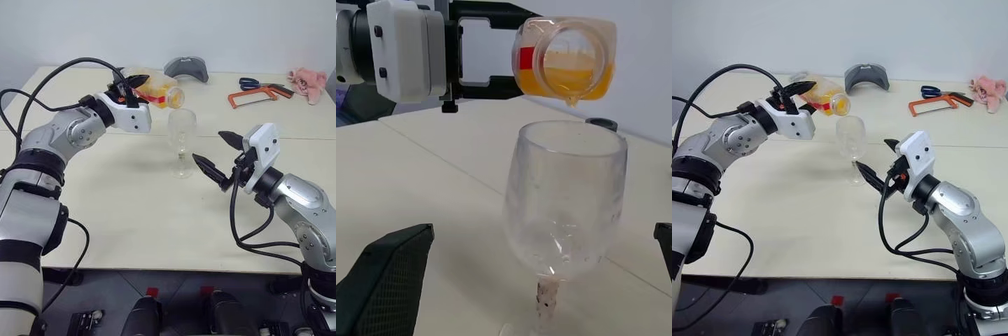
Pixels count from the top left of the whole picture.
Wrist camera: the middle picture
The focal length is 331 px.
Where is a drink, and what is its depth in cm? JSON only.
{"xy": [571, 80], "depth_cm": 17.2}
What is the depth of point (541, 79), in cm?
17.5
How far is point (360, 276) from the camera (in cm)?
6.7
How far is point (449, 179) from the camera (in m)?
0.476
